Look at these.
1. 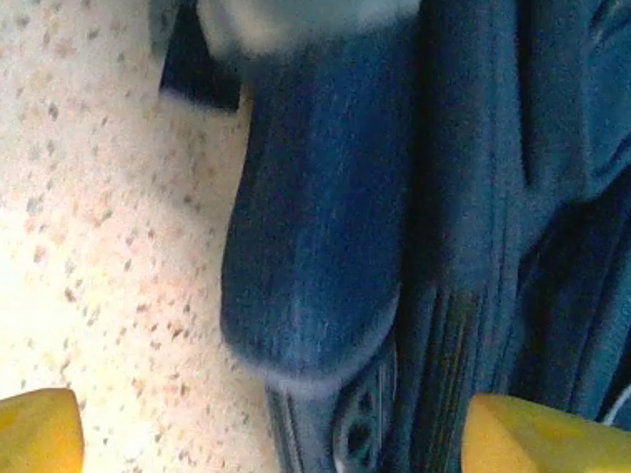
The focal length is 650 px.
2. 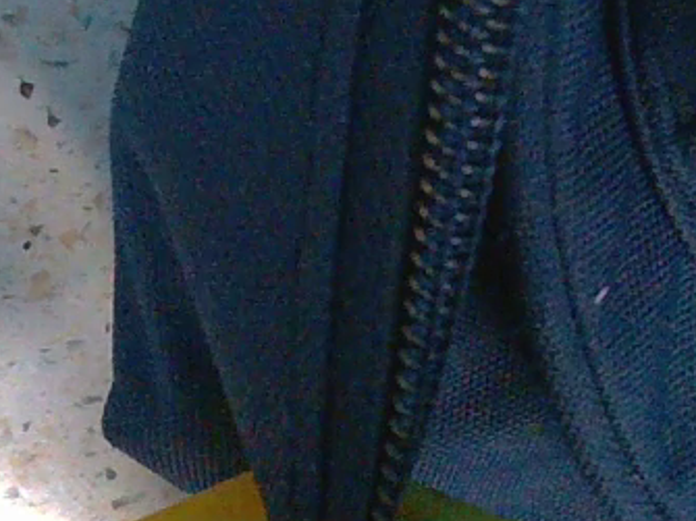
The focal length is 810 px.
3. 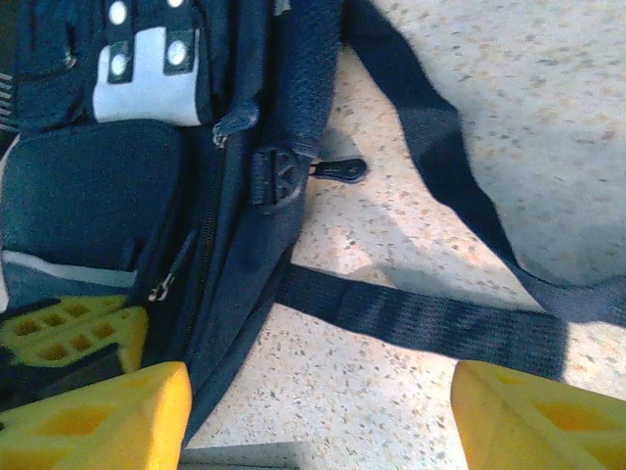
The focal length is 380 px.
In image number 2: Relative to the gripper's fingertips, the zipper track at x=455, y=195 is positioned 1 centimeter right, 5 centimeters up and 1 centimeter back.
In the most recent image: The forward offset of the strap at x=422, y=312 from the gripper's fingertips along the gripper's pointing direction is 7 centimeters.
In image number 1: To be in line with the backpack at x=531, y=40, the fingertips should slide 5 centimeters right.
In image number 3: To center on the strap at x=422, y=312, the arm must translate right.
